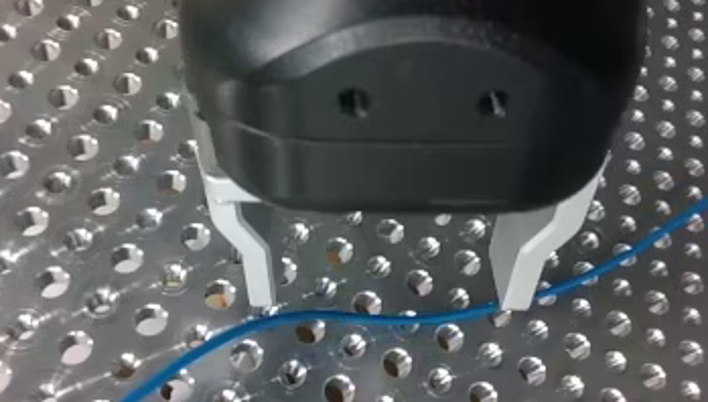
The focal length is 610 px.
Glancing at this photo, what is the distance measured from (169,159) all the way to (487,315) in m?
0.114

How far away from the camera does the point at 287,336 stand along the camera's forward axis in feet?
0.592

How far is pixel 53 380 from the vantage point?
16.1cm

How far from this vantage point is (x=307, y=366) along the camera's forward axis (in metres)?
0.178

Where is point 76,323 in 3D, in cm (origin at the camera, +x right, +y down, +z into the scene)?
(-7.6, 3.4, 16.8)

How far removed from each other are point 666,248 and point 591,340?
0.053 meters

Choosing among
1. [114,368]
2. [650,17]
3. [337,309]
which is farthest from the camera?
[650,17]

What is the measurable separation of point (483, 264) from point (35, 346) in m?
0.136

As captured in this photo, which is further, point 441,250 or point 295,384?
point 441,250

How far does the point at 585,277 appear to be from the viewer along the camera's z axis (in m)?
0.210

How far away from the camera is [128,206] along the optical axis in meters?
0.187

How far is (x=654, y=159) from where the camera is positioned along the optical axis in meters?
0.247

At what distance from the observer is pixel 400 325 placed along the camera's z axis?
7.47 inches

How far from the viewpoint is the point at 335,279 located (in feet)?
0.630

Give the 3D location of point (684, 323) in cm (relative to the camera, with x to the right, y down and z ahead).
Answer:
(11.6, 4.3, 21.5)

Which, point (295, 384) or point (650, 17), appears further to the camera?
point (650, 17)

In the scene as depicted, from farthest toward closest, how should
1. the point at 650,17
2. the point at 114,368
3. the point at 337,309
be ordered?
the point at 650,17, the point at 337,309, the point at 114,368

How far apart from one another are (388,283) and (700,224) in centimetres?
13.0

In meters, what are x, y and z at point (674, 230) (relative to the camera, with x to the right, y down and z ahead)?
(0.121, 0.011, 0.233)

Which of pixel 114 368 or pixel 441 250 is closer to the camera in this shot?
pixel 114 368

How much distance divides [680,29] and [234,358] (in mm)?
248

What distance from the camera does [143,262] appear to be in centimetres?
18.0

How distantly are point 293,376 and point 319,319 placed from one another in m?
0.018
